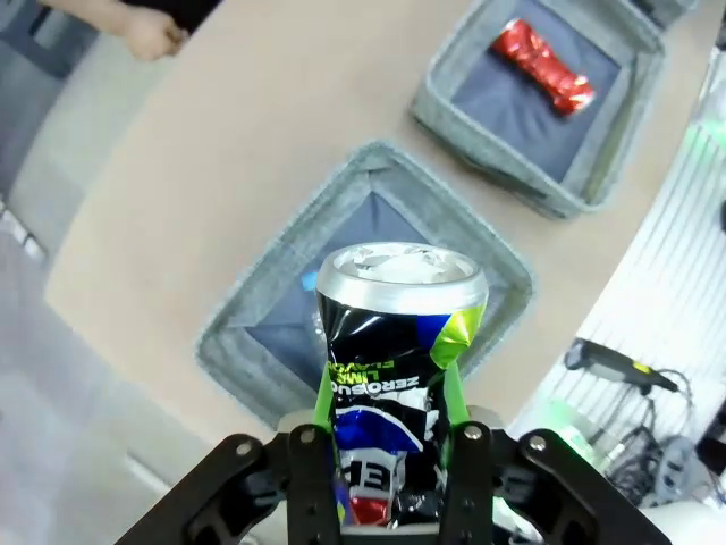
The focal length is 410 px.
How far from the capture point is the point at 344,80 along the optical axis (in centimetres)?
42.9

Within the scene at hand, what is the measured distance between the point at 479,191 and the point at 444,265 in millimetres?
343

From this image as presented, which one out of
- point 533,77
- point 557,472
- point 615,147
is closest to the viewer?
point 557,472

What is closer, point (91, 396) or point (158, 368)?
point (158, 368)

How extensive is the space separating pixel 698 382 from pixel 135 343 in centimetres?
96.2

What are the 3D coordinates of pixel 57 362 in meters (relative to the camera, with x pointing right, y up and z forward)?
(-1.315, -0.354, 1.355)

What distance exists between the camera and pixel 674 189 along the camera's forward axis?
585mm

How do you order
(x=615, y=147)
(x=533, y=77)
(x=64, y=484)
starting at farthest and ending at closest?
(x=64, y=484)
(x=533, y=77)
(x=615, y=147)

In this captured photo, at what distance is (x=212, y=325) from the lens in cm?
37.1

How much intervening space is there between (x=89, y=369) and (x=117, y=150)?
1.335 m

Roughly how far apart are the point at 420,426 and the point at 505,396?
0.382 meters

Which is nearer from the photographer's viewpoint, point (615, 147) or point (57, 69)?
point (615, 147)

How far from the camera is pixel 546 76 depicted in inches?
15.16

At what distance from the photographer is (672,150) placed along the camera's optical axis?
1.421ft

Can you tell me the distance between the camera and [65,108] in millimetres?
1281

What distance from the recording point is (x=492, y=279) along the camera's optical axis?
16.99 inches

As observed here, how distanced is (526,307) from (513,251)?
0.054 metres

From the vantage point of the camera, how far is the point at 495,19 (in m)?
0.413

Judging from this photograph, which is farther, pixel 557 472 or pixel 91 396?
pixel 91 396

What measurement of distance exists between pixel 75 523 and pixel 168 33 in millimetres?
2213

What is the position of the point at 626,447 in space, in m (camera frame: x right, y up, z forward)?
(0.472, -0.310, 0.605)

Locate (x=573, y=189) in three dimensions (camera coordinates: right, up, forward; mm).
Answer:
(235, 103, 426)

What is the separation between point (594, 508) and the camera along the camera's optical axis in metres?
0.074
